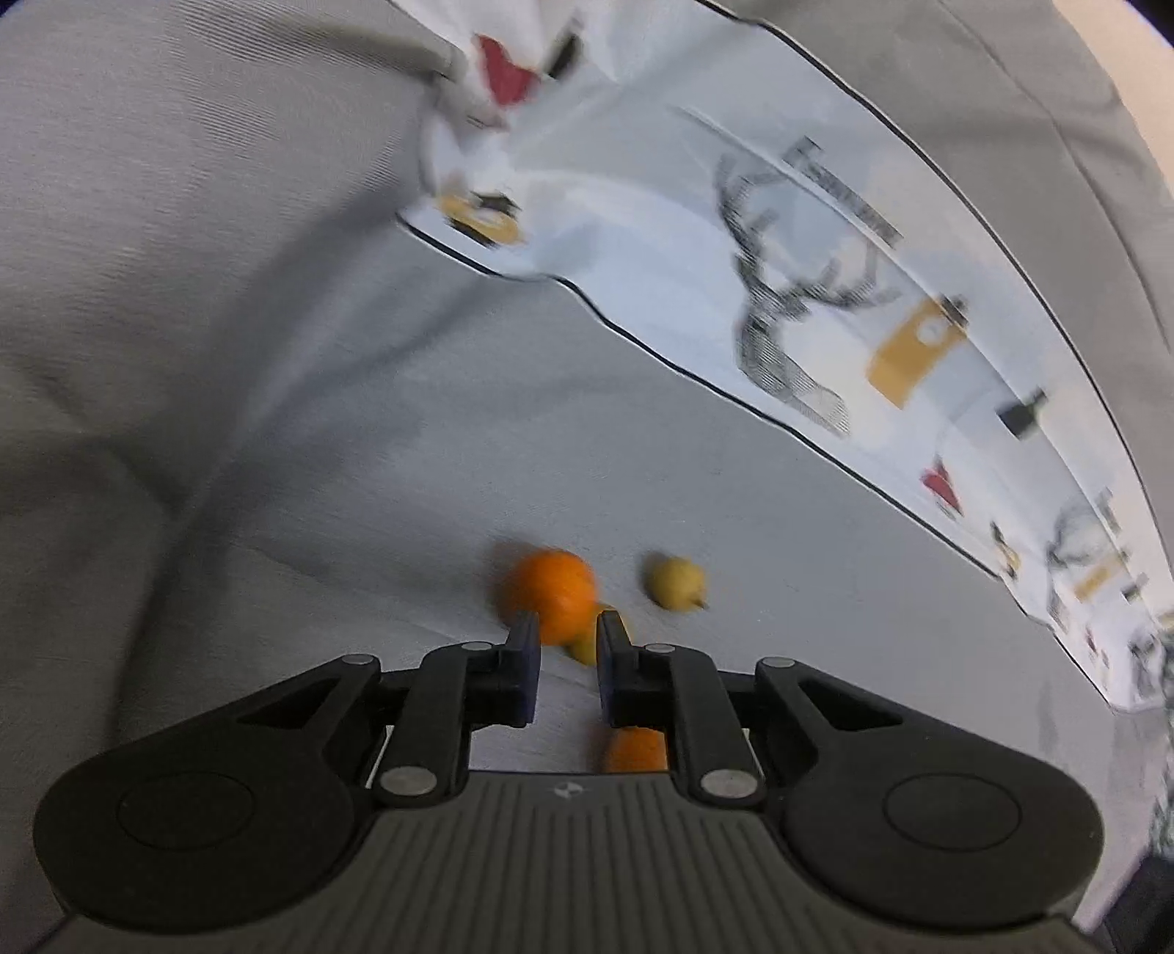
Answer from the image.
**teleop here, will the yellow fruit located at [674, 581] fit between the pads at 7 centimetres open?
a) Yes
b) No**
a

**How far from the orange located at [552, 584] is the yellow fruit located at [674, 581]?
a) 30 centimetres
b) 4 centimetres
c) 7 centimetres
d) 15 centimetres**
c

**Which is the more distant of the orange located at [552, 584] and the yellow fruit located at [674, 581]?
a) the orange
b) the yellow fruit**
b

